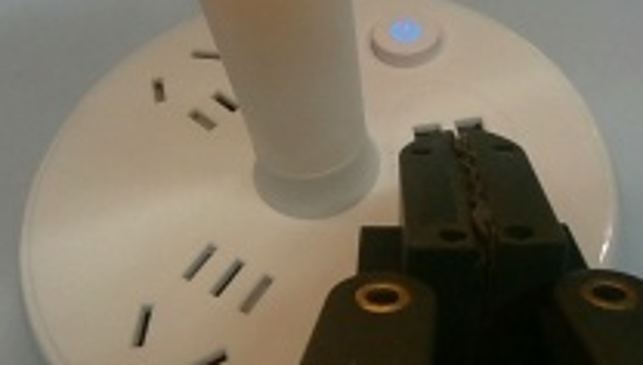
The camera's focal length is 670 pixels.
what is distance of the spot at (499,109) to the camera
approximately 13.6 centimetres

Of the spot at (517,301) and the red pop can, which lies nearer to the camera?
I can't see the red pop can here.

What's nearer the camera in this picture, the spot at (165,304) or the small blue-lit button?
the spot at (165,304)

